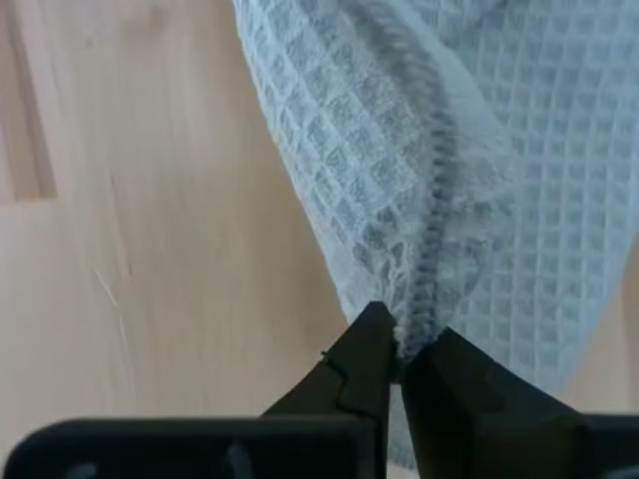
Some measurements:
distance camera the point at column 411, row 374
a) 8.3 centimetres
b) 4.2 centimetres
a) 8.3 centimetres

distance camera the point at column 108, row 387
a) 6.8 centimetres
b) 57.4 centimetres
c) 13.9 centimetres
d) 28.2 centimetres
c) 13.9 centimetres

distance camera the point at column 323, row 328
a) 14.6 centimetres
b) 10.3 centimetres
a) 14.6 centimetres

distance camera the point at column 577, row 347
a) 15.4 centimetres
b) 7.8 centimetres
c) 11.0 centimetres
a) 15.4 centimetres

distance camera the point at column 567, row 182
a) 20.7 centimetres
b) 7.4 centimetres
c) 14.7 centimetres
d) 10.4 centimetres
c) 14.7 centimetres

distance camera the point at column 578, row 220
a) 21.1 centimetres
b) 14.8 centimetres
b) 14.8 centimetres

